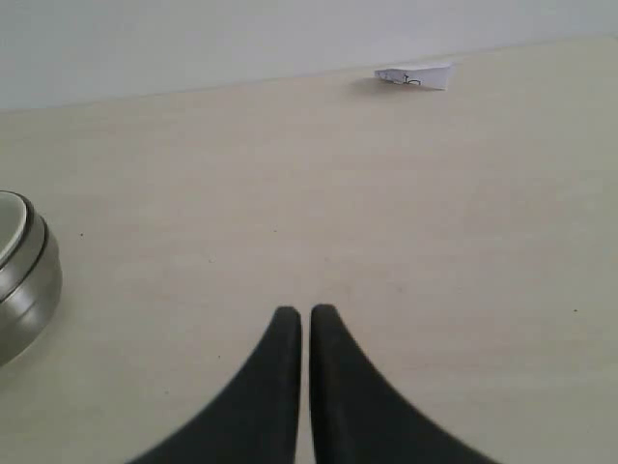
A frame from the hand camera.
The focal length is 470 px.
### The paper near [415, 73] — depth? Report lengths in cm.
The depth is 56.6 cm.

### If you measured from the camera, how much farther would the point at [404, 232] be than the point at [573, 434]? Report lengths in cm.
Looks like 13.5 cm.

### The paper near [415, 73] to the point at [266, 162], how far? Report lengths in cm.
Straight line: 21.7 cm.

